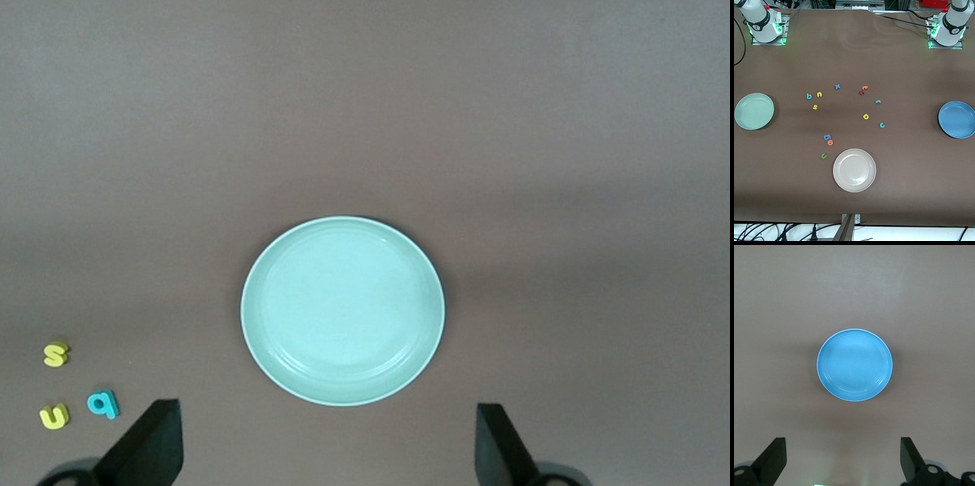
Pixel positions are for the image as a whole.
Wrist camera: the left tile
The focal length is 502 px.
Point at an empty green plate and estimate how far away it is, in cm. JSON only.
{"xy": [340, 327], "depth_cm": 51.5}
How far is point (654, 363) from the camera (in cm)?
53.3
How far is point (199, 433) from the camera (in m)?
0.544
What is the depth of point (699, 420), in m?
0.551
